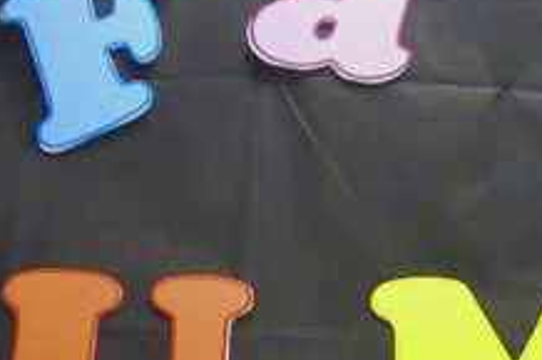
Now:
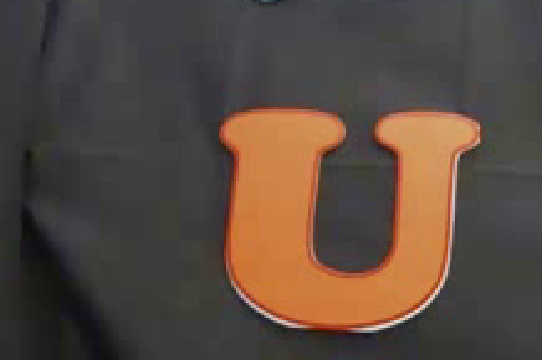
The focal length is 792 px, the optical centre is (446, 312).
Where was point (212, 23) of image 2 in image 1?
[1, 173]
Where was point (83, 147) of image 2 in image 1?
out of view
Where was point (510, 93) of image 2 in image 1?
[287, 251]
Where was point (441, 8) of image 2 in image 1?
[222, 162]
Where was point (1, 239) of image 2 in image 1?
out of view
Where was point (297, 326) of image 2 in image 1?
out of view
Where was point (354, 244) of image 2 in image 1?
out of view
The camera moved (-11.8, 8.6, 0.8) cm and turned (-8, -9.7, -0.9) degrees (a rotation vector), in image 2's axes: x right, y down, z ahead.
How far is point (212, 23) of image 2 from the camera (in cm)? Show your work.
Match in image 1: (1, 173)
Lens distortion: too large to triangulate
Estimated depth: about 96.0 cm
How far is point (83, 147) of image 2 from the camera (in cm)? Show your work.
Match in image 1: out of view, so can't triangulate
Estimated depth: about 94.7 cm
